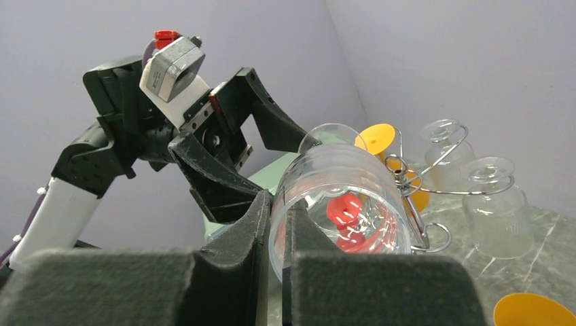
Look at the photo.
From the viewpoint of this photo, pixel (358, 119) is 1.012 metres away.
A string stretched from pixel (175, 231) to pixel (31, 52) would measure 0.514 metres.
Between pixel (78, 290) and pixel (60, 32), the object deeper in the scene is pixel (60, 32).
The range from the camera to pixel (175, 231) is 0.819 metres.
